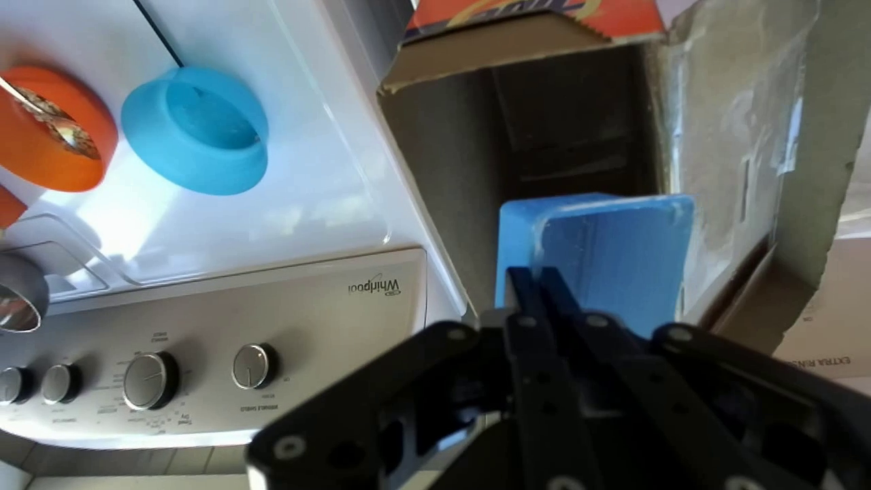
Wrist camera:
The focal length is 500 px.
Query: width of the blue bowl (inches)?
Result: About 4.8 in.
Query: Out of the blue measuring cup and the Whirlpool machine, which one is the farther away?
Result: The Whirlpool machine.
